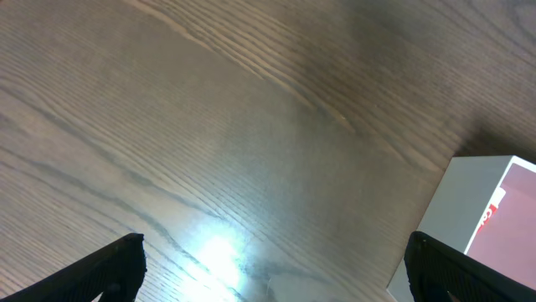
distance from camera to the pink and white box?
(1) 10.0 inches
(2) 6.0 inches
(1) 10.0 inches
